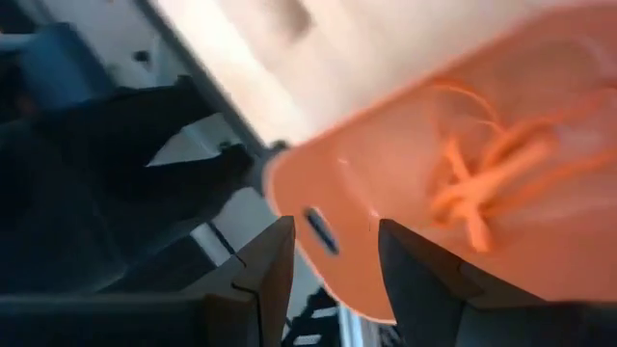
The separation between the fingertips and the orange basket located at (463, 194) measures 8 cm.
